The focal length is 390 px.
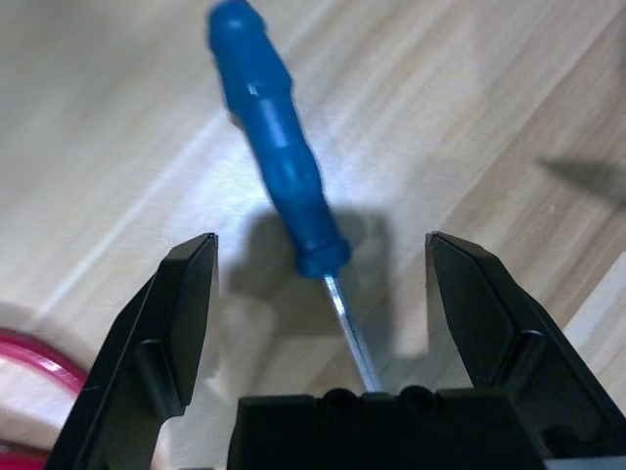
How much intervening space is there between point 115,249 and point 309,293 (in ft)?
0.246

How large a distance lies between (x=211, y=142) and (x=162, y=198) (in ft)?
0.091

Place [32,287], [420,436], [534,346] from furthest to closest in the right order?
[32,287]
[534,346]
[420,436]

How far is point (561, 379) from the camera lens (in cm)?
7.5

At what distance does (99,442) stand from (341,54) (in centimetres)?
14.5

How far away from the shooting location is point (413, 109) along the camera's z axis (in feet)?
0.498

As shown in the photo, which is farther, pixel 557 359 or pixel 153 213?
pixel 153 213

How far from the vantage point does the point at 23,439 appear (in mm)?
144

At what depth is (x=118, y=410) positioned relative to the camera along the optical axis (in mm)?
69

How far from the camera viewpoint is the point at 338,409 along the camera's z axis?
0.065 metres

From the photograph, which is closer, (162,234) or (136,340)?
(136,340)

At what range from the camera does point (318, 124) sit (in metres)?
0.152

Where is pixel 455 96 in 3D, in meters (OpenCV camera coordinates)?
(0.056, -0.056, 0.152)

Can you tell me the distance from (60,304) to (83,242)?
0.025 m

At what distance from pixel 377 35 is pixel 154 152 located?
0.318 ft

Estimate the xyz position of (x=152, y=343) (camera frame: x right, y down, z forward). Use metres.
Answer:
(-0.033, 0.022, 0.079)

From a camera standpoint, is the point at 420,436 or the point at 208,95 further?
the point at 208,95

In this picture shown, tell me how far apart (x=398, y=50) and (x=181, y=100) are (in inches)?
3.38

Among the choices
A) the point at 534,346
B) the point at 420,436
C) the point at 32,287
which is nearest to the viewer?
the point at 420,436

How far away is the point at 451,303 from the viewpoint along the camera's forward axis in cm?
11.7

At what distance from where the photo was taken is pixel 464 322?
4.26 inches

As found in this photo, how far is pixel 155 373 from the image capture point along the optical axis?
0.270ft

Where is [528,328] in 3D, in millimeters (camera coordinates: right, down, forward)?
(46, 20, 82)
